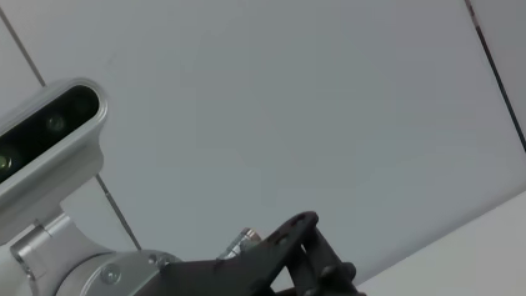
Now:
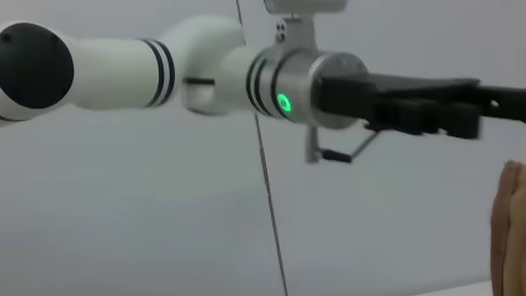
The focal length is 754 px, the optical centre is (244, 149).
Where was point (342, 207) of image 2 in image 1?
[227, 227]
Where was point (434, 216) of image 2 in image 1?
[335, 200]
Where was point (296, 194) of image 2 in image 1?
[168, 230]
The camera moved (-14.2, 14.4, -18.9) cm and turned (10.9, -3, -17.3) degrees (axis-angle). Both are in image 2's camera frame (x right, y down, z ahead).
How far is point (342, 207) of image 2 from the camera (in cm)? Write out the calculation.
Same point in image 1: (227, 227)
Lens distortion: small
Without the rotation = (227, 227) rotated by (-10.9, 3, 17.3) degrees = (221, 371)
Parallax in y = 371 - 207 = 164 px
Pixels from centre = 371 - 149 = 222 px
Depth = (focal length × move down - pixels from centre × move ahead) / parallax = (754 × 14.4 - 222 × (-18.9)) / 164 = (10857.6 - (-4195.8)) / 164 = 15053.4 / 164 = 91.8 cm
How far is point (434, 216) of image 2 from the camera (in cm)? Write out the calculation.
Same point in image 1: (335, 200)
Lens distortion: small
Without the rotation = (335, 200) rotated by (-10.9, 3, 17.3) degrees = (336, 379)
Parallax in y = 379 - 216 = 163 px
Pixels from centre = 379 - 149 = 230 px
Depth = (focal length × move down - pixels from centre × move ahead) / parallax = (754 × 14.4 - 230 × (-18.9)) / 163 = (10857.6 - (-4347)) / 163 = 15204.6 / 163 = 93.3 cm
